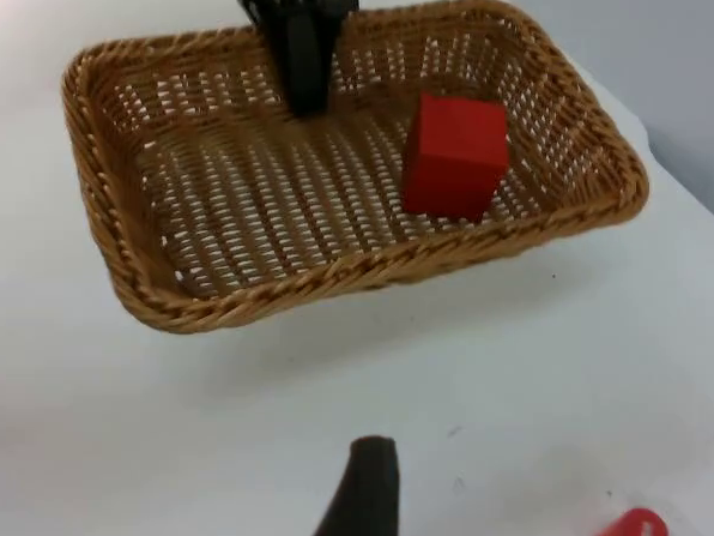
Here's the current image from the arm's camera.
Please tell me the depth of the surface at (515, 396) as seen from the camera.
54.9 cm

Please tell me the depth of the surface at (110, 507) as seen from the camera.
45.1 cm

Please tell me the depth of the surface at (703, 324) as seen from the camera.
62.6 cm

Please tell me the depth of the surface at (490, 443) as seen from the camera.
52.2 cm

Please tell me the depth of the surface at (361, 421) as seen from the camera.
51.6 cm

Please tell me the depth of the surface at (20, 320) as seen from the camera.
52.0 cm

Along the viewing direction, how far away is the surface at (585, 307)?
61.5 cm

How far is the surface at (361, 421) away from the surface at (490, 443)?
9.4 cm

